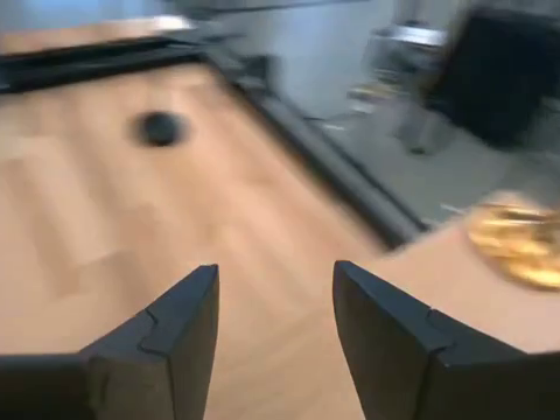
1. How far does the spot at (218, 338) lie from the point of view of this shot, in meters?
0.319 m
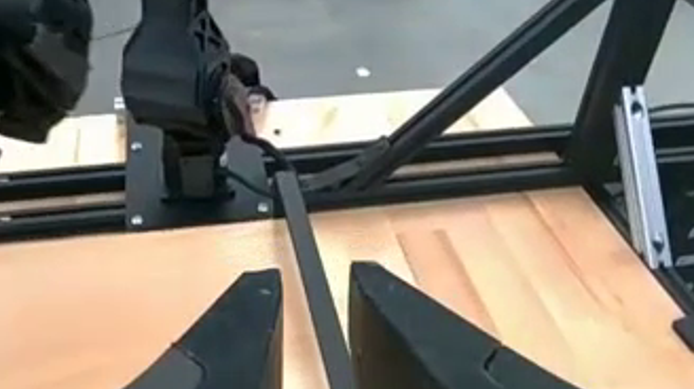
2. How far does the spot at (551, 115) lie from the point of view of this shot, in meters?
0.764 m
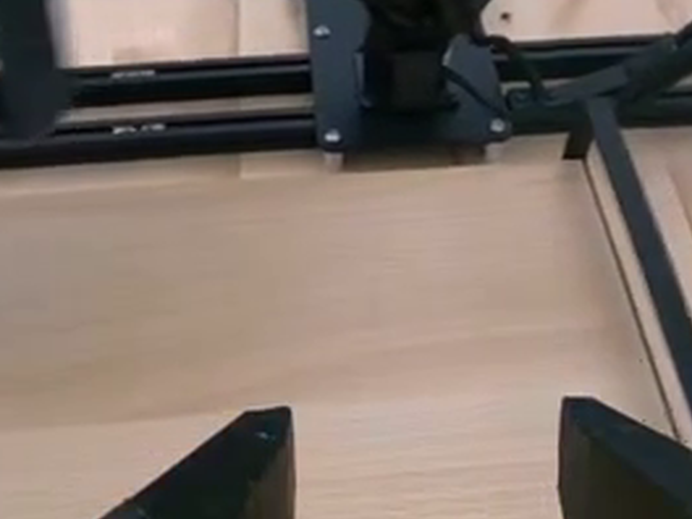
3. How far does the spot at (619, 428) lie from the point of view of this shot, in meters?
0.094 m
